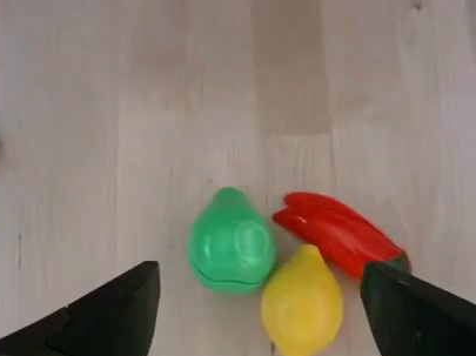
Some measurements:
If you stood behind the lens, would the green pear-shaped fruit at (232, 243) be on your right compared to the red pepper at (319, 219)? no
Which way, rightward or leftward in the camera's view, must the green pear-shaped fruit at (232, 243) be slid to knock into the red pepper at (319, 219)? rightward
